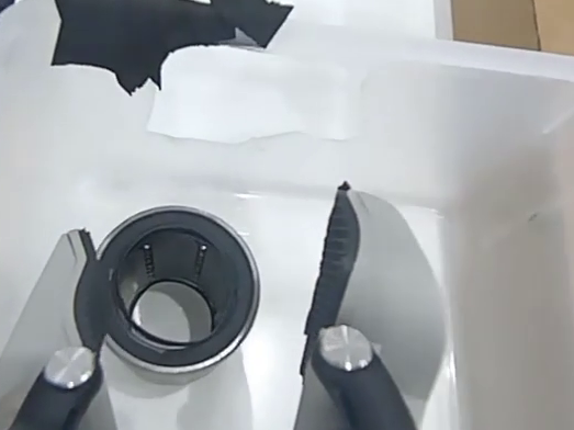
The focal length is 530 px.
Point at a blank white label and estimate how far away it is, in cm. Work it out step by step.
Position in the image: (247, 103)
Opposite edges: (162, 90), (353, 103)
Size in pixels = √((353 - 162)² + (103 - 90)²) = 191 px
Physical size ≈ 6.7 cm
Depth = focal length × physical size / size in pixels = 530 × 6.7 / 191 = 18.6 cm
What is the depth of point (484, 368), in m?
0.212
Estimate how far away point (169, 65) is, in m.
0.168
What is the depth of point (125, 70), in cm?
16.9
